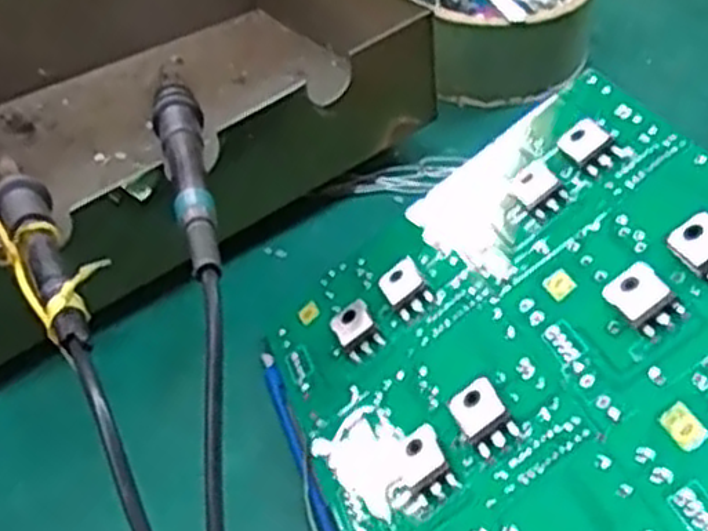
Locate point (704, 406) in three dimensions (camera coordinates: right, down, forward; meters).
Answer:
(0.092, 0.037, 0.245)

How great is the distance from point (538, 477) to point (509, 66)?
11.31 inches

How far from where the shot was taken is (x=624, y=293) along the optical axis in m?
0.281

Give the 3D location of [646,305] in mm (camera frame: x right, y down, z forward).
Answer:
(87, 12, 276)

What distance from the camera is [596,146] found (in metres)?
0.335

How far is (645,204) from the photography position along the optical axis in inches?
11.86

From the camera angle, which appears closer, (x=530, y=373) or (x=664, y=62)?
(x=530, y=373)

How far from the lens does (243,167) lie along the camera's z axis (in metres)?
0.463

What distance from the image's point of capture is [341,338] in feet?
1.136

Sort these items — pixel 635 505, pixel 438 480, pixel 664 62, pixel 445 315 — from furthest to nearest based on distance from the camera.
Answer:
1. pixel 664 62
2. pixel 445 315
3. pixel 438 480
4. pixel 635 505

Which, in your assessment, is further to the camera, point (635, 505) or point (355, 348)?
point (355, 348)

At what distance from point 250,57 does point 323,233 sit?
13.6 cm

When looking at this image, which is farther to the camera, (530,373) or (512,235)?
(512,235)

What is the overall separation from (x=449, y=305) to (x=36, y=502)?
16.3cm

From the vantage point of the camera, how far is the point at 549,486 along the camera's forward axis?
0.261 m

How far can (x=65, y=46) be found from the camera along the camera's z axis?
0.495 meters

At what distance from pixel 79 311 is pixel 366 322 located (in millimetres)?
106

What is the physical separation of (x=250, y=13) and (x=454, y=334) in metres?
0.311

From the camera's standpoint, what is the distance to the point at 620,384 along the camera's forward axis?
267mm

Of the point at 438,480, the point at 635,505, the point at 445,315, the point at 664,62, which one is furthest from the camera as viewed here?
the point at 664,62

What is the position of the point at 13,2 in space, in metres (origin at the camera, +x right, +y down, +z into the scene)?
(-0.165, -0.127, 0.454)

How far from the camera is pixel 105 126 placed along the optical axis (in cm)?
47.4

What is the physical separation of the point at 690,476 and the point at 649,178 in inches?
4.35
